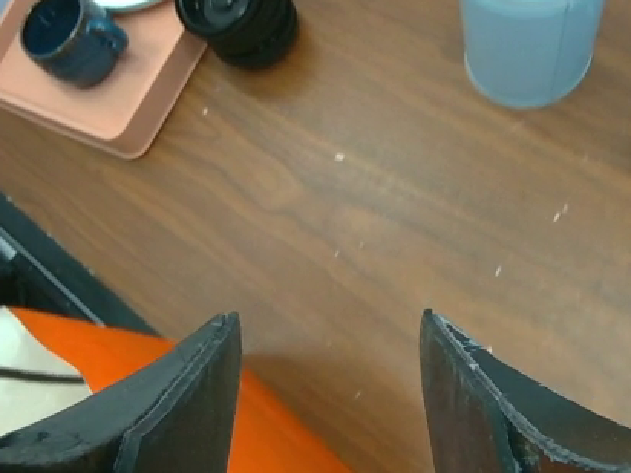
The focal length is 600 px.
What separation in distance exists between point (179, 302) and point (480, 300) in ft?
0.890

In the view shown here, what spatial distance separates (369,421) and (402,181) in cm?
20.6

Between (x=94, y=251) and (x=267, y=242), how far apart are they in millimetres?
185

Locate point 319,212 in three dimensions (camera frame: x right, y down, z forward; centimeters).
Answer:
(0.4, -2.2, 54.3)

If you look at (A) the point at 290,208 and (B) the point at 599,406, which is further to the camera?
(A) the point at 290,208

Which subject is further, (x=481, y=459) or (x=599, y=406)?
(x=599, y=406)

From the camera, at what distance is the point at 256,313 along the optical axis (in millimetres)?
538

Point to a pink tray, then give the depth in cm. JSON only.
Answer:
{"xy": [124, 103], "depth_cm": 61.5}

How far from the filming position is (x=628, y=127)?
18.92 inches

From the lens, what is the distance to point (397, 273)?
509 millimetres

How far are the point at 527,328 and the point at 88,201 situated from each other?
1.447 feet

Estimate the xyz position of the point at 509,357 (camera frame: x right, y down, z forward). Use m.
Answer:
(0.152, 0.095, 0.467)

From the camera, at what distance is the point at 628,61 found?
19.43 inches

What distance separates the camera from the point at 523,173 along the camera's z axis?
497mm

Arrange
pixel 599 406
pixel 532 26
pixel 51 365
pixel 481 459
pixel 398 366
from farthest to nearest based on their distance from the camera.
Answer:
pixel 398 366 > pixel 599 406 > pixel 532 26 > pixel 51 365 > pixel 481 459

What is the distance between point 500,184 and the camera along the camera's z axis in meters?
0.501

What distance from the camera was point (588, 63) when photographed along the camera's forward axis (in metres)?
0.494

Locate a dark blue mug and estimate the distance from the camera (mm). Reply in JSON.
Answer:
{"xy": [69, 31], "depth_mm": 599}

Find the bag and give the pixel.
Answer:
(277, 472)

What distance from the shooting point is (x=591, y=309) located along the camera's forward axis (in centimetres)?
45.7
